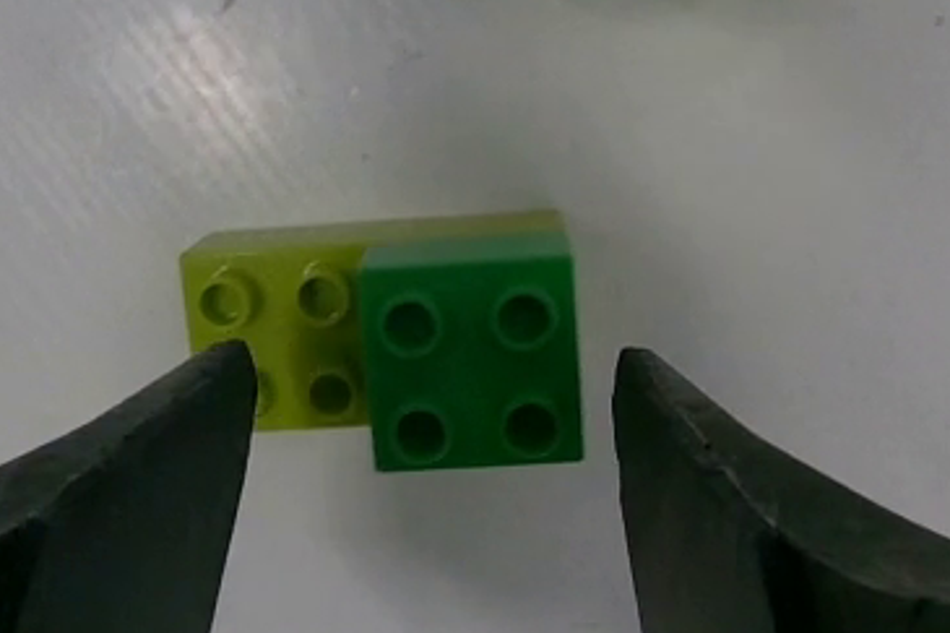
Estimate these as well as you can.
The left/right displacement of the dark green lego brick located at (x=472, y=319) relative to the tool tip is 0.6 cm to the right.
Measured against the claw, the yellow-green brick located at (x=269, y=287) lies left.
